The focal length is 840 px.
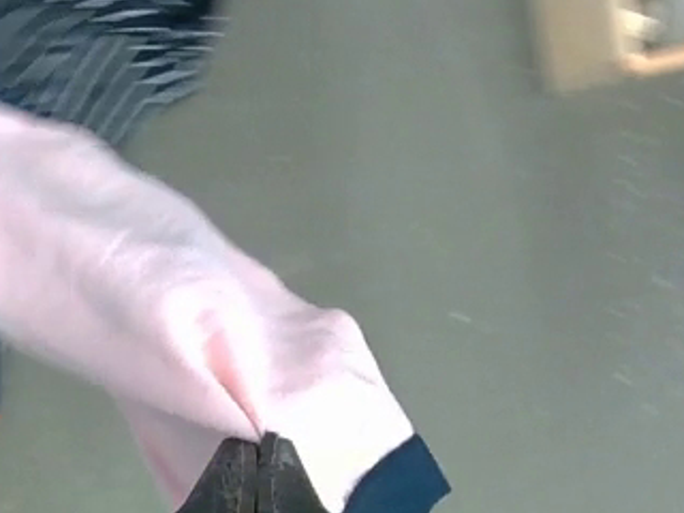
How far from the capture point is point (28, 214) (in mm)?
166

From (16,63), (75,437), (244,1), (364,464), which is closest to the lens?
(364,464)

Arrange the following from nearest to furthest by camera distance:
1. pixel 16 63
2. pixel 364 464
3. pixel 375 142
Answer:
1. pixel 364 464
2. pixel 16 63
3. pixel 375 142

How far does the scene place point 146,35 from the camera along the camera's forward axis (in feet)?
1.030

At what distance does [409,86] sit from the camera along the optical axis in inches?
15.44

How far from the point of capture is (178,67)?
0.327 metres

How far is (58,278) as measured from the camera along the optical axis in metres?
0.161

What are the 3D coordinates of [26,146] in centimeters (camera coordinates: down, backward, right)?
(-2.4, -17.7, -6.8)

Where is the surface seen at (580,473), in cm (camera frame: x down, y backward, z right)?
(11.5, -44.4, 12.5)

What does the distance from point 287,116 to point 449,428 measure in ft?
0.542

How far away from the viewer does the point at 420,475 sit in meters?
0.174

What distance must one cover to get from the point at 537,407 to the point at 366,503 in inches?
11.22

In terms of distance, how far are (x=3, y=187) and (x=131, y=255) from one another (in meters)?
0.033

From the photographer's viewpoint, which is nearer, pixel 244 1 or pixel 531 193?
pixel 244 1

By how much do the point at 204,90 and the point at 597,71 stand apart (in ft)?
0.593

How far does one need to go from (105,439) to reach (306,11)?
7.77 inches

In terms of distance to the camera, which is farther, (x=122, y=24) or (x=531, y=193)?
(x=531, y=193)

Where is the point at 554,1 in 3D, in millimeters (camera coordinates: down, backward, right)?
(-117, -414, 97)

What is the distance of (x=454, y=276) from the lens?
40.4 cm

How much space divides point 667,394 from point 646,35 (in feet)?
0.639

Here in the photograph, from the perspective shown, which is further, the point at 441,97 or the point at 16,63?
the point at 441,97

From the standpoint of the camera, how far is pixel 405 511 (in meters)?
0.170

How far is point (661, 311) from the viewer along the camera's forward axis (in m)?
0.472
